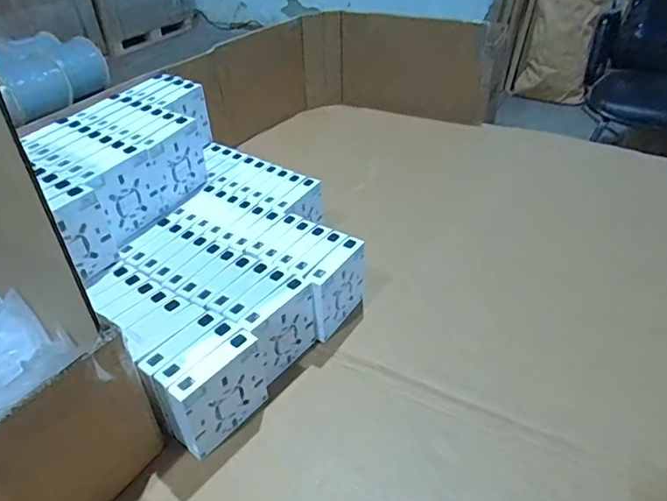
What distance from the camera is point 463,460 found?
44.2 centimetres

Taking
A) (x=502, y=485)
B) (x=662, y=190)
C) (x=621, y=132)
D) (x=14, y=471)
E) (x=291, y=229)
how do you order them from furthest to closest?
(x=621, y=132), (x=662, y=190), (x=291, y=229), (x=502, y=485), (x=14, y=471)

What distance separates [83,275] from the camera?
0.506m

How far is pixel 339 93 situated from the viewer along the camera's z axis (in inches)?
42.76

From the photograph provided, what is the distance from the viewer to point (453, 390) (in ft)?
1.658

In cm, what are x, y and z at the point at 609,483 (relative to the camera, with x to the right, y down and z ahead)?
(22.8, 19.2, 41.9)

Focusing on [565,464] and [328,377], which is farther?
[328,377]

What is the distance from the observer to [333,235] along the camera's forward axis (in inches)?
22.18

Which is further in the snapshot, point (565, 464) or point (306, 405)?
point (306, 405)

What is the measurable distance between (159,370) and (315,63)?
793mm

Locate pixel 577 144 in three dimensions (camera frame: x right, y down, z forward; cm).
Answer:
(42.2, -18.4, 88.5)

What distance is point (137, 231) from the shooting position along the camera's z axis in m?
0.579

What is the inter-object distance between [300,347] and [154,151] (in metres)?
0.275

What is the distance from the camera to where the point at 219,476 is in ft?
1.431

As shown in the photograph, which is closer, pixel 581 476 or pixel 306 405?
pixel 581 476

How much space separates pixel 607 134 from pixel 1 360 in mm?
2179

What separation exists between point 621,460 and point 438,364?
17.9 cm

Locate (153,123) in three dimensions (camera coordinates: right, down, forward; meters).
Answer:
(-0.216, -0.152, 0.604)

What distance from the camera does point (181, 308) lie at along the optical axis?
480mm

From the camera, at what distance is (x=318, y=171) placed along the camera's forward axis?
3.079 feet

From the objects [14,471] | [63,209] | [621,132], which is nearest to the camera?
[14,471]

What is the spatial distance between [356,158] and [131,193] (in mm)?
467

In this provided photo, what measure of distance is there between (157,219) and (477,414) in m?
0.414
